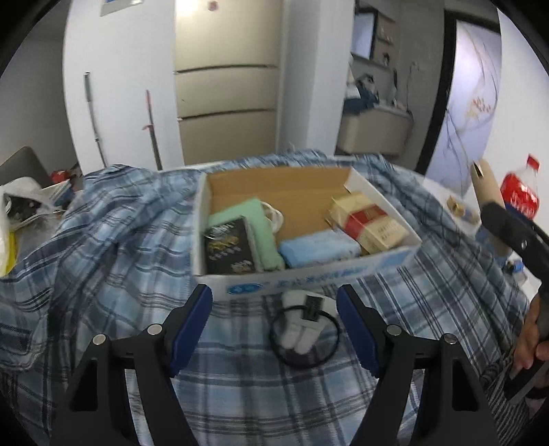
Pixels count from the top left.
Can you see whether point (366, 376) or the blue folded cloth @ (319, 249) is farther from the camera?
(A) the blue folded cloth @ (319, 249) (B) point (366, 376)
A

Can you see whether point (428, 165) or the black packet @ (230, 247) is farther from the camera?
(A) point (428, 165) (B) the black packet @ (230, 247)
A

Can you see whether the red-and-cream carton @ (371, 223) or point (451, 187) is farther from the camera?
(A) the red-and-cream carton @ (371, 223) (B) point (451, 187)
B

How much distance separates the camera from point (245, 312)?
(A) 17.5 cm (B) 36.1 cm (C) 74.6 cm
A

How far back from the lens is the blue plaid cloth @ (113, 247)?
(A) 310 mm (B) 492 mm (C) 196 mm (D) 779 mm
C

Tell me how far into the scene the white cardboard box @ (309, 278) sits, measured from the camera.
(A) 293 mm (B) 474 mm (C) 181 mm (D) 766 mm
C

